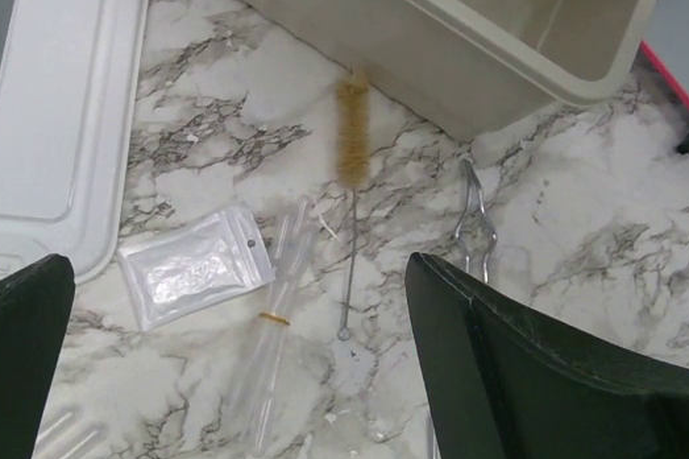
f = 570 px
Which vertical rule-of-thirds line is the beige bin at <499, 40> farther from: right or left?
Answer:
left
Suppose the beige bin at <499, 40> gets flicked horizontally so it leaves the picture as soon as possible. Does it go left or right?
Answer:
right
